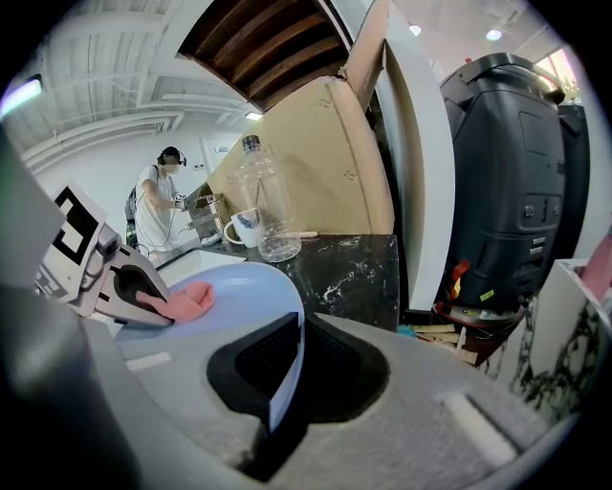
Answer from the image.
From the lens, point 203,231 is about 21.9 in away.
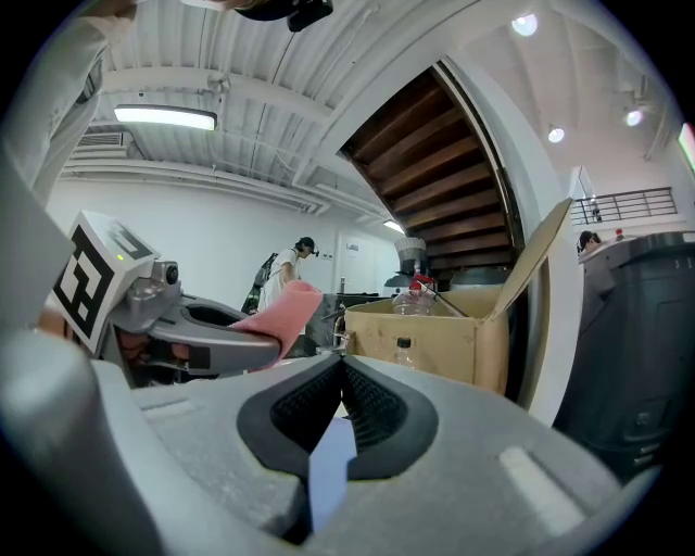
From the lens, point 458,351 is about 11.2 in away.
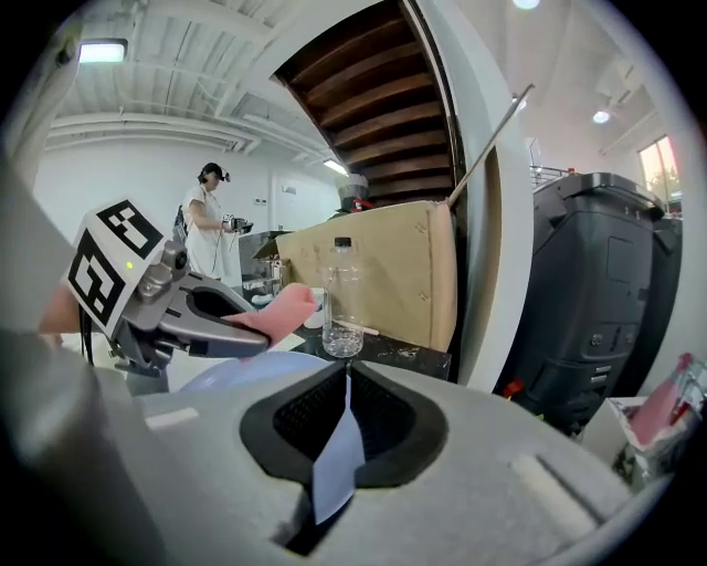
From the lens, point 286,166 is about 103.5 in away.
